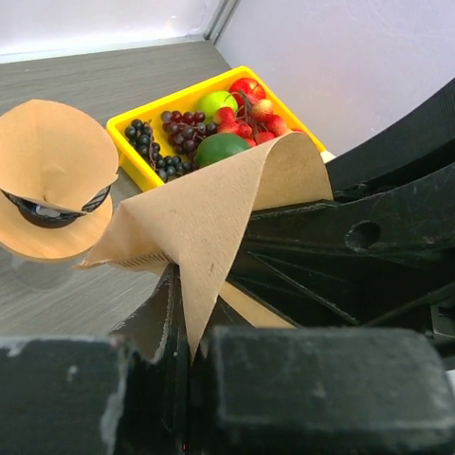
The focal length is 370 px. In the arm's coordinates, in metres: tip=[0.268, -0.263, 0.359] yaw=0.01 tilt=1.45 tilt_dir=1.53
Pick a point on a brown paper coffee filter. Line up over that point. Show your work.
Brown paper coffee filter: at (47, 154)
Where the gripper would land: (70, 397)
Error right in the image ≈ -0.075 m
Error up in the image ≈ 0.177 m
Image right, in the arm's axes = (cos(yaw), sin(yaw)) = (cos(0.01), sin(0.01)) = (1.000, 0.010)
Image up, in the arm's axes = (-sin(yaw), cos(yaw)) = (-0.010, 1.000)
Move = error right × image right + error up × image up = -0.075 × (1.000, 0.010) + 0.177 × (-0.010, 1.000) = (-0.077, 0.176) m
Target = tip + move = (0.268, -0.263) + (-0.077, 0.176) = (0.191, -0.087) m
Distance to move = √((-0.077)² + 0.176²) = 0.192 m
Lined up before moving (within 0.02 m)? 0.192 ≥ 0.02, so no
